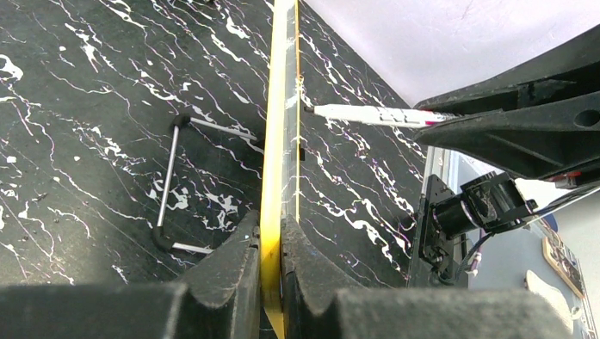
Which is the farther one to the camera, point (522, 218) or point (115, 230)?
point (522, 218)

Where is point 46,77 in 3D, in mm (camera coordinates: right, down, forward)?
(-240, -87, 334)

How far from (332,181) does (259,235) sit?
0.42 meters

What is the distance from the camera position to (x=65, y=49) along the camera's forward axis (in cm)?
36.1

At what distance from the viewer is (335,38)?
0.74 meters

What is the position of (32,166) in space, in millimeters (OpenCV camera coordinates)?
(-222, -3, 292)

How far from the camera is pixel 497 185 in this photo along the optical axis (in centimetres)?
55.4

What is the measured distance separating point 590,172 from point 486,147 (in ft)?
0.18

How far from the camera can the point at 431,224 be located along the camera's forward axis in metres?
0.62

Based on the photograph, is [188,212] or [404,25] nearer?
[188,212]

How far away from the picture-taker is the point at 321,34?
711mm

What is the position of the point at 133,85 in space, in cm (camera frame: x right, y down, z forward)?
(-18.0, -9.1, 39.3)

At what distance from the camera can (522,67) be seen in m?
0.20

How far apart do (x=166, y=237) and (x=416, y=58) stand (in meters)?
0.64

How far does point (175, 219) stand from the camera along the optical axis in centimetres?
35.2

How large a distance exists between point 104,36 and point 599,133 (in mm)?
437

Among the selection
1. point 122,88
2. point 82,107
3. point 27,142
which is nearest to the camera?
point 27,142

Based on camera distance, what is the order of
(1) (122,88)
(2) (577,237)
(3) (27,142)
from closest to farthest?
(3) (27,142) → (1) (122,88) → (2) (577,237)

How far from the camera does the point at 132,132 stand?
366 millimetres

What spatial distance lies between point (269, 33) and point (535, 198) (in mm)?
468

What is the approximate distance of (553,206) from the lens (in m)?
0.52

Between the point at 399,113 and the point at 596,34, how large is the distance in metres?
0.09
